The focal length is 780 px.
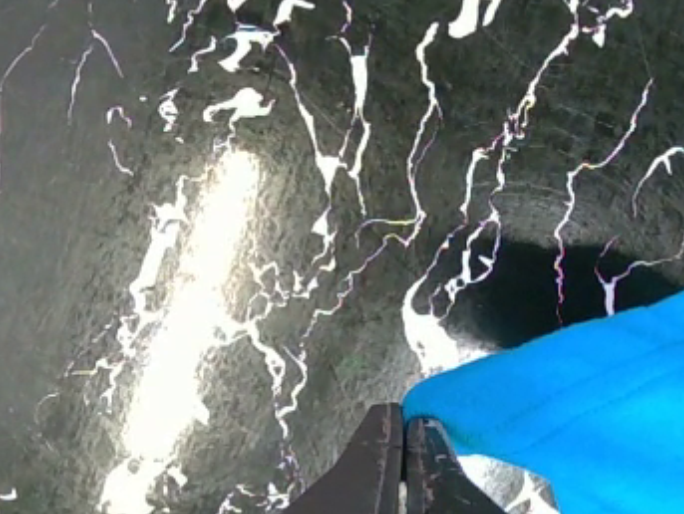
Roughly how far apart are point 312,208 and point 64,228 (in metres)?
0.085

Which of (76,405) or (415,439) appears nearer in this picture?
(415,439)

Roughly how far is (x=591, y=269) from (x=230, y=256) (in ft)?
0.414

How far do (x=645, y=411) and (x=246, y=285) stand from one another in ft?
0.475

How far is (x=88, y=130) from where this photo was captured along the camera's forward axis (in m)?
0.275

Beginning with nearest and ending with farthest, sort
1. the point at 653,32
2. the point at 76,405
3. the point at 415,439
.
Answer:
the point at 415,439 → the point at 653,32 → the point at 76,405

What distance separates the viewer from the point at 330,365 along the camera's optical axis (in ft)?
0.909

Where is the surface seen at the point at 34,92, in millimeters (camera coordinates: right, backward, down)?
(-102, -275, -54)

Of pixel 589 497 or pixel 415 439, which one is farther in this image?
pixel 589 497

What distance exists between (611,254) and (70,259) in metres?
0.188

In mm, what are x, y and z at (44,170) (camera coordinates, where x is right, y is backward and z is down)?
(-100, -277, -29)

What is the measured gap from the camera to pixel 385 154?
269 mm

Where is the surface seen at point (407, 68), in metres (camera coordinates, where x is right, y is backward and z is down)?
(0.022, -0.265, -0.063)

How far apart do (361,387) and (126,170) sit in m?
0.110

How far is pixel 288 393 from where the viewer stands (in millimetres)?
279

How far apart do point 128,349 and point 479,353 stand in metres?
0.124

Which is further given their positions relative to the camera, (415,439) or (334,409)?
(334,409)

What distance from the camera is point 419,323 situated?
27.3cm

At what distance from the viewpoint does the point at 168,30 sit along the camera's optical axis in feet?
0.885

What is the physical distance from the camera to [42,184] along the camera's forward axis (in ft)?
0.911

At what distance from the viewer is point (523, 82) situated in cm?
26.3

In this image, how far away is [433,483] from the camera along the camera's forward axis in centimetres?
10.0

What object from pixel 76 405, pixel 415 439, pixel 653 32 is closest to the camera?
pixel 415 439
